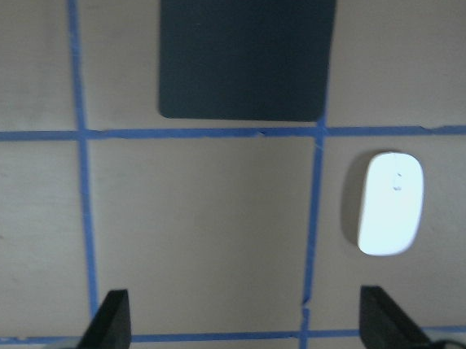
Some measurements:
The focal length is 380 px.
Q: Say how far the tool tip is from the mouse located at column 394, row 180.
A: 27.2 centimeters.
